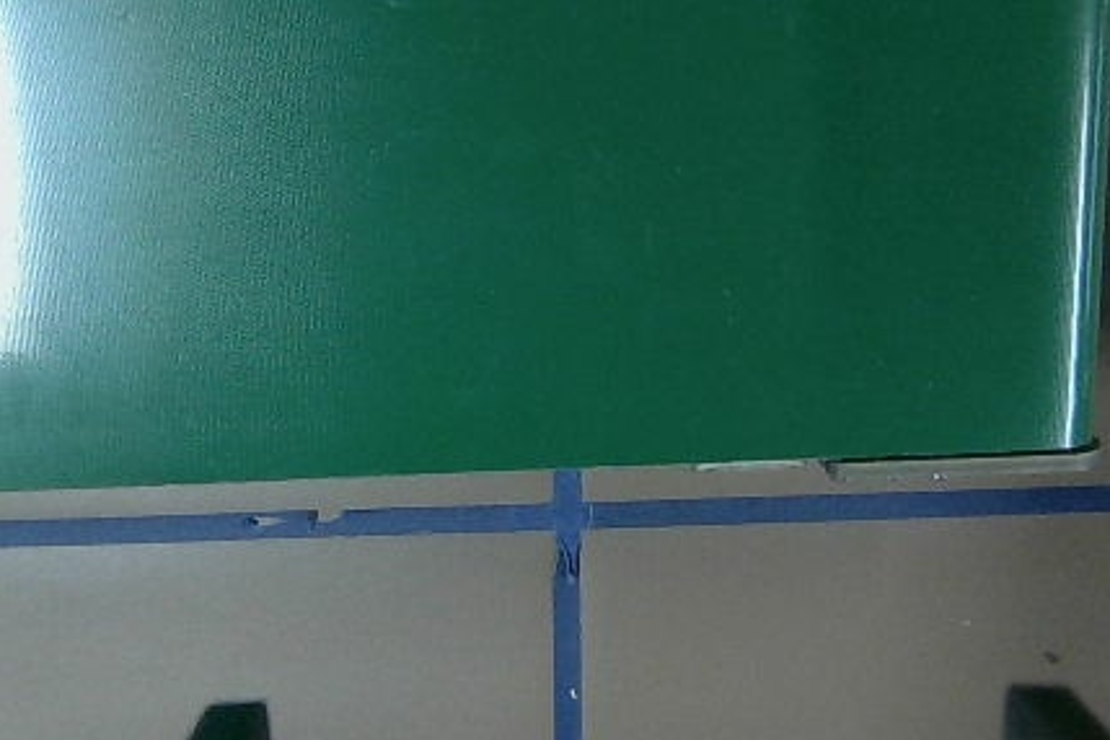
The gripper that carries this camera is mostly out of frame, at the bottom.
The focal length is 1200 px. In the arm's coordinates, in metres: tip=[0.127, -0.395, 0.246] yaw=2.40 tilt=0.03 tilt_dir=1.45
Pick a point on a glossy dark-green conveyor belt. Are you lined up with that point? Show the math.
Glossy dark-green conveyor belt: at (309, 208)
Spot straight below the gripper: (573, 405)
Gap right in the image ≈ -0.071 m
Gap up in the image ≈ 0.058 m
Image right, in the arm's axes = (cos(yaw), sin(yaw)) = (cos(2.40), sin(2.40)) = (-0.737, 0.675)
Image up, in the arm's axes = (-sin(yaw), cos(yaw)) = (-0.675, -0.737)
Move = gap right × image right + gap up × image up = -0.071 × (-0.737, 0.675) + 0.058 × (-0.675, -0.737) = (0.013, -0.091) m
New position = tip + move = (0.127, -0.395) + (0.013, -0.091) = (0.140, -0.486) m
Distance to move = √(0.013² + (-0.091)²) = 0.092 m
Lined up (within 0.02 m)? 0.092 ≥ 0.02, so no
